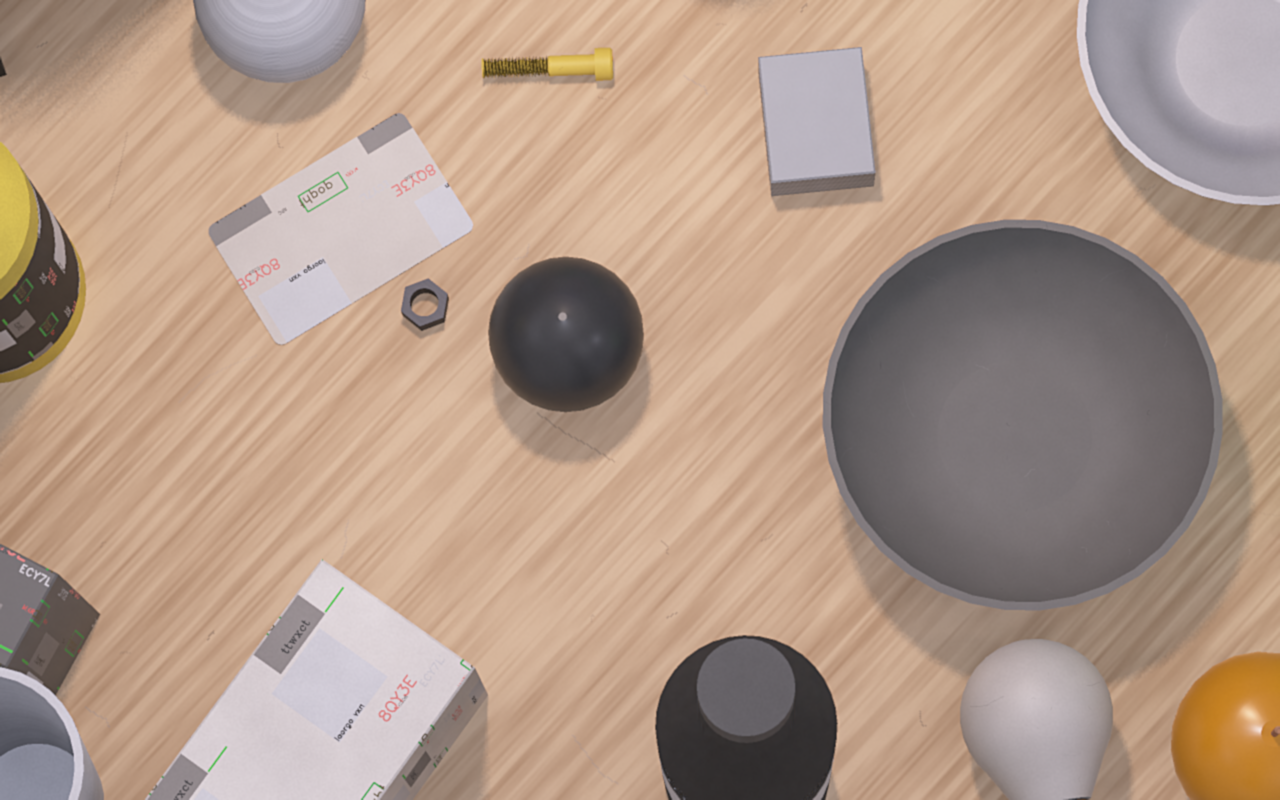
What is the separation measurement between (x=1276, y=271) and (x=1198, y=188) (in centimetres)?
5.6

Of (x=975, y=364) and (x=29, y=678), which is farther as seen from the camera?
(x=975, y=364)

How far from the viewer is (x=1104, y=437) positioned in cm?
146.0

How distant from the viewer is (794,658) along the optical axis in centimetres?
130.1

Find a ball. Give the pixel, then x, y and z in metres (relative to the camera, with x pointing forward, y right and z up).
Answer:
(566,334), at (1.421, -0.026, 0.023)

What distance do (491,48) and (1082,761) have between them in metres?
0.350

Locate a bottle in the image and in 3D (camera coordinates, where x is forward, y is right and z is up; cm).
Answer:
(746, 724), at (121.5, 3.2, -9.9)

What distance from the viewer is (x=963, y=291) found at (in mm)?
1459

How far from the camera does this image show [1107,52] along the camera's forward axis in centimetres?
147.6

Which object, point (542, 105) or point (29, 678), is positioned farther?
point (542, 105)

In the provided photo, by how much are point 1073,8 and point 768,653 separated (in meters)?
0.380

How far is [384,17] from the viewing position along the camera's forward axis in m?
1.506

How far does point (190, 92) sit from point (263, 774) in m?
0.279

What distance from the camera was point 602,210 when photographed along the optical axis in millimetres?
1488

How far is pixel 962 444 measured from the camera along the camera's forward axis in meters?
1.462

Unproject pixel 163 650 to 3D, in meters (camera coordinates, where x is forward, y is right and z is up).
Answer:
(1.458, -0.174, -0.092)

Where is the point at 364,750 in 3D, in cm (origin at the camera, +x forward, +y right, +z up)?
(137.5, -9.5, -12.1)

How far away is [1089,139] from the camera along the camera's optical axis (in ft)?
4.883
